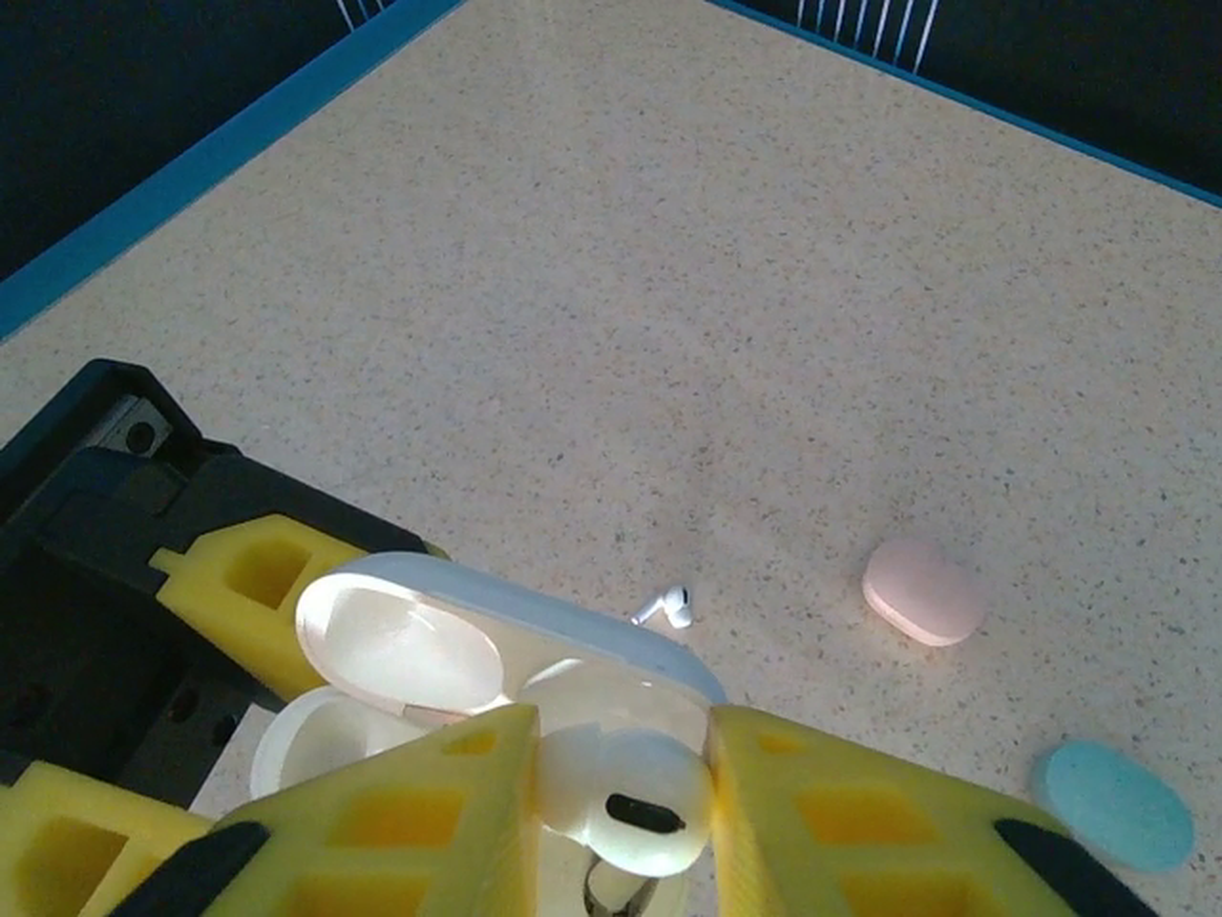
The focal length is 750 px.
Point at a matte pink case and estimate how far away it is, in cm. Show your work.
Pixel: (923, 589)
Opposite edges: (873, 551), (971, 633)
Apparent size = sqrt((971 - 873)^2 + (633 - 551)^2) = 128 px
True size ≈ 5.9 cm
Depth = focal length * true size / apparent size = 750 * 5.9 / 128 = 34.6 cm
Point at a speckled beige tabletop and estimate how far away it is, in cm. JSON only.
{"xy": [764, 287], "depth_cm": 49.3}
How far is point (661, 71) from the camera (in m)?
0.606
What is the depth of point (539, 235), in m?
0.537
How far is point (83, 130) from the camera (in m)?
0.579
